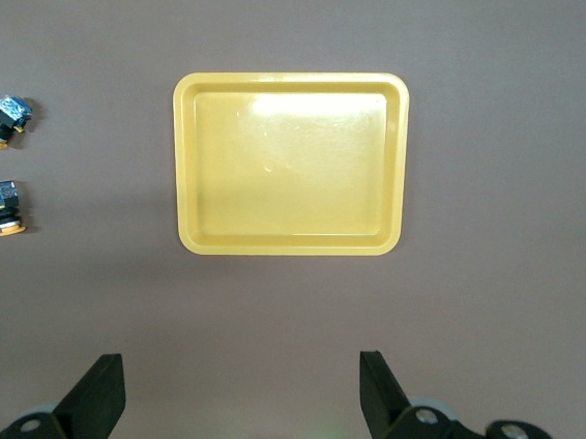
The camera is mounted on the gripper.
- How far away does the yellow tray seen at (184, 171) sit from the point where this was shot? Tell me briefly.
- 58.6 cm or so.
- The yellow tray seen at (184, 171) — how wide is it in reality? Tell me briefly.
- Roughly 33.5 cm.
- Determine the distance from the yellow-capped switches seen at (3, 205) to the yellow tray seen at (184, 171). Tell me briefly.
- Around 27.6 cm, point to point.
